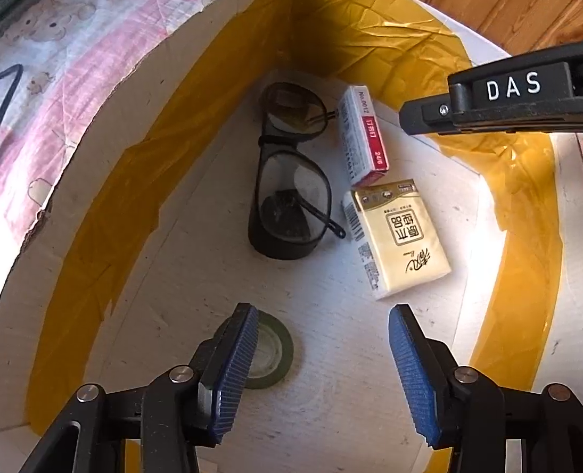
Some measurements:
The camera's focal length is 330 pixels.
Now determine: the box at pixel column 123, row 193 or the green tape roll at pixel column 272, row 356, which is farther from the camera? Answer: the green tape roll
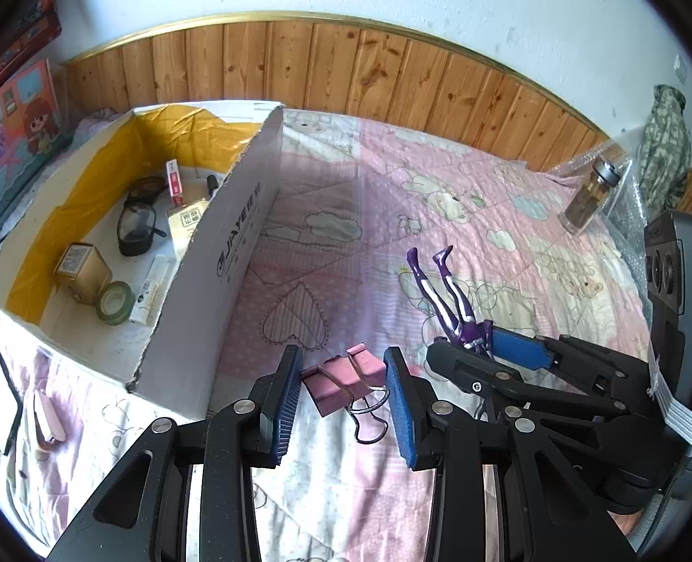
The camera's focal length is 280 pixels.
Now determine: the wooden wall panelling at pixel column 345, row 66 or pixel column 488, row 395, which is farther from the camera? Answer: the wooden wall panelling at pixel column 345, row 66
